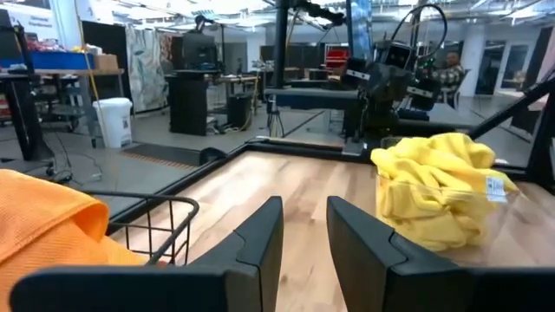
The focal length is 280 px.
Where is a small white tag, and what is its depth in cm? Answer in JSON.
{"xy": [494, 182], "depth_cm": 35.2}
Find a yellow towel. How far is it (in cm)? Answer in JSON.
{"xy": [434, 204], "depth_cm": 35.5}
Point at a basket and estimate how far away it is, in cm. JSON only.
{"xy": [160, 251], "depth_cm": 23.4}
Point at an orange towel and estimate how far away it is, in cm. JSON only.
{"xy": [53, 217], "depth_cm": 20.6}
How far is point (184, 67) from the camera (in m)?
4.394
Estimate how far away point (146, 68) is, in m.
5.387
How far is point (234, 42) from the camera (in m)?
5.030
